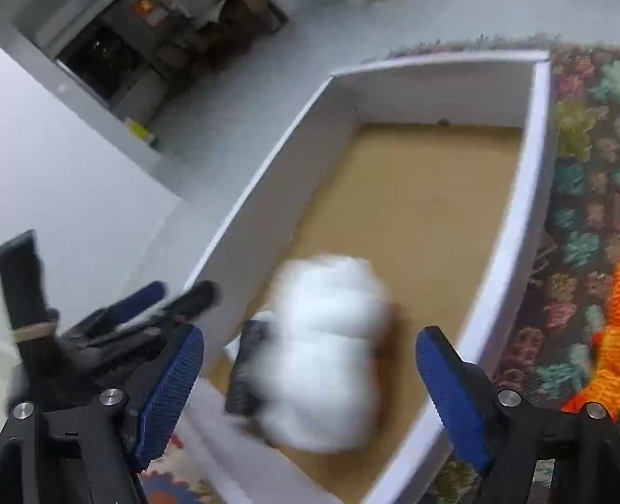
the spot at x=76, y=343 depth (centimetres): 15.3
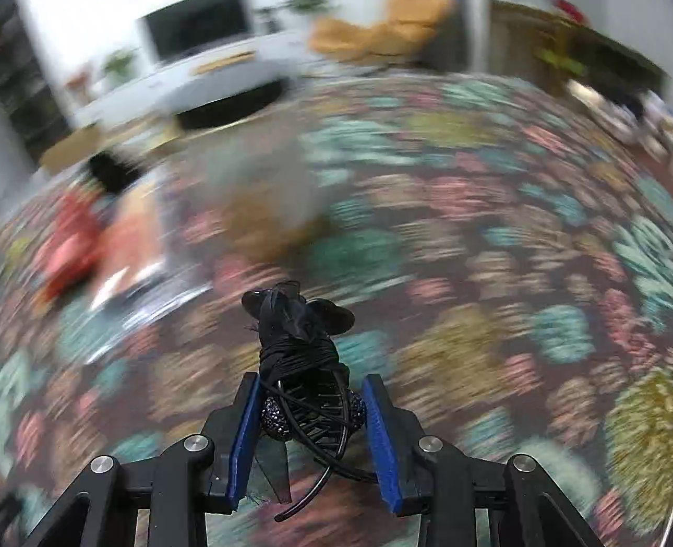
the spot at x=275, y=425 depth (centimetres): 10.0
